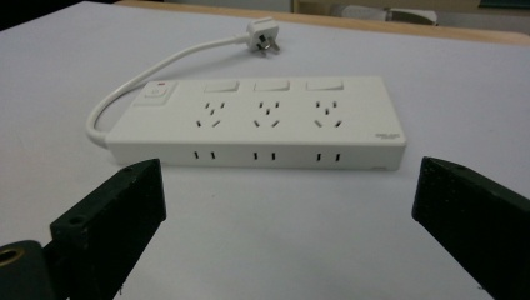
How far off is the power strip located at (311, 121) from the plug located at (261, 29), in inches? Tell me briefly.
6.7 inches or so.
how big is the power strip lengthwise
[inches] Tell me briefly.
About 8.2 inches, I think.
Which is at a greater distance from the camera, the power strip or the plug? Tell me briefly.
The plug is the farther one.
